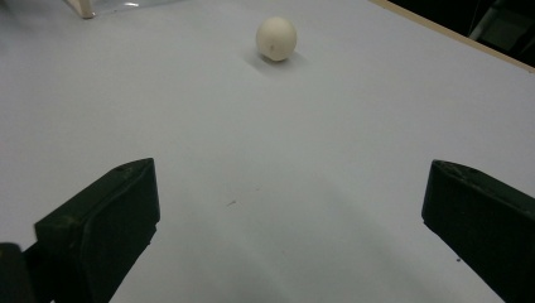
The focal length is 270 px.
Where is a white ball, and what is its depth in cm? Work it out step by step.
Pixel: (275, 33)
Endpoints: (276, 17), (276, 59)
Span in the image = 59 - 17 = 42 px
True span ≈ 3.9 cm
Depth = focal length × true span / span in the image = 270 × 3.9 / 42 = 25.1 cm
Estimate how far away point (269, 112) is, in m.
0.223
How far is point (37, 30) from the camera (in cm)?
25.9
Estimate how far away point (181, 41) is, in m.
0.278
